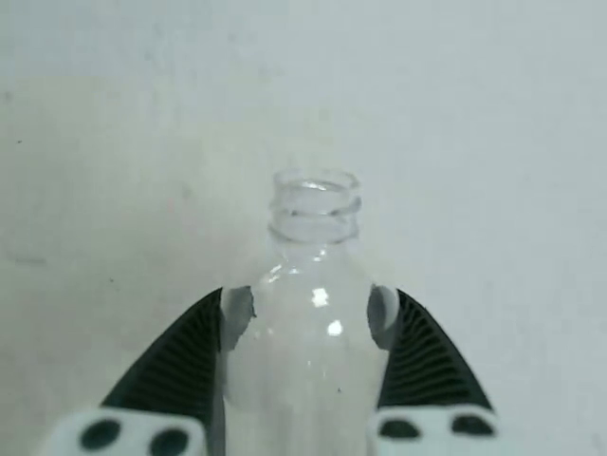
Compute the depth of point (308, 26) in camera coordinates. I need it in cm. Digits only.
19.4
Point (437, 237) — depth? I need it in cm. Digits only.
19.0
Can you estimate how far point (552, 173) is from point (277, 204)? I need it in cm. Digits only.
12.3
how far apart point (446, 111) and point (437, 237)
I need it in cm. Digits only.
5.6
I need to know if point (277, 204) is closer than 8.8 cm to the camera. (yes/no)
no
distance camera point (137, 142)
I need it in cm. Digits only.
19.2
